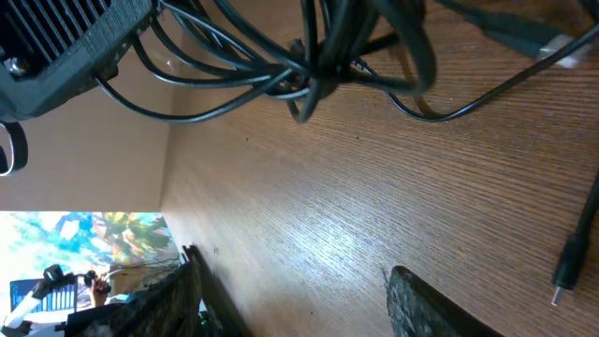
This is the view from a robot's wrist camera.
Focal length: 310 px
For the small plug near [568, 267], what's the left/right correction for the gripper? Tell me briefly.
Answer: 10.9 cm right, approximately.
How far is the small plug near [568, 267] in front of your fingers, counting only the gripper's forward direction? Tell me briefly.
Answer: 2.3 cm more.
